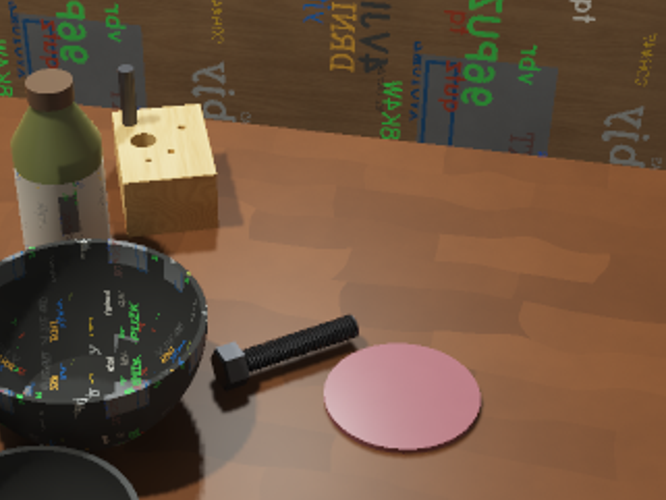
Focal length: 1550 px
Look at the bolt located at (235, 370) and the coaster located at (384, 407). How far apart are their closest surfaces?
Roughly 1cm.
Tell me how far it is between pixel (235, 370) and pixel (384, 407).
Roughly 9cm.
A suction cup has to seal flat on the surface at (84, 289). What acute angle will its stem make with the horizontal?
Roughly 22 deg.
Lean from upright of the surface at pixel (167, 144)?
Roughly 89 deg.
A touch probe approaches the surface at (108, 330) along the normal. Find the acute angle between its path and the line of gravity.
Roughly 52 deg.
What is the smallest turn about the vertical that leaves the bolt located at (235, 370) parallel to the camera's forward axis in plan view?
Roughly 61 deg.
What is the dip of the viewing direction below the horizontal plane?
Roughly 37 deg.
